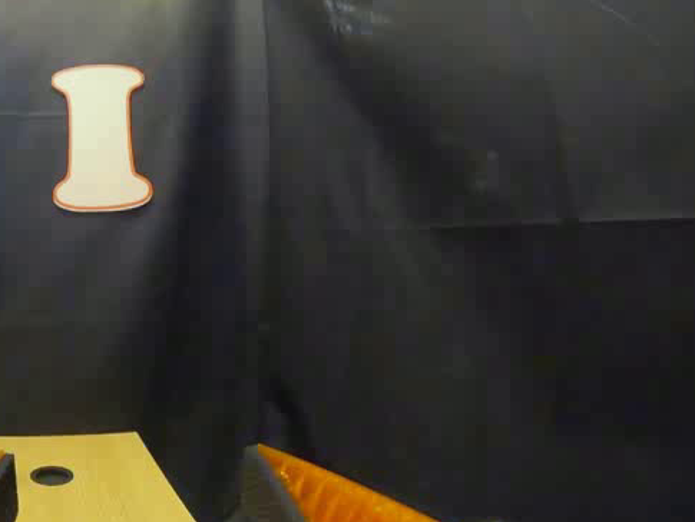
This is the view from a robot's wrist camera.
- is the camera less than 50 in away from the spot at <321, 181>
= Yes.
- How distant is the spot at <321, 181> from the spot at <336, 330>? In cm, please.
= 26.7
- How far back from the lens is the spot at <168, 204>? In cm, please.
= 73.3
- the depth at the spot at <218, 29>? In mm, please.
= 818
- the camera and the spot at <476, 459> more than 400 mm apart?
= Yes.
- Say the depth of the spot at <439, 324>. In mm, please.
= 618
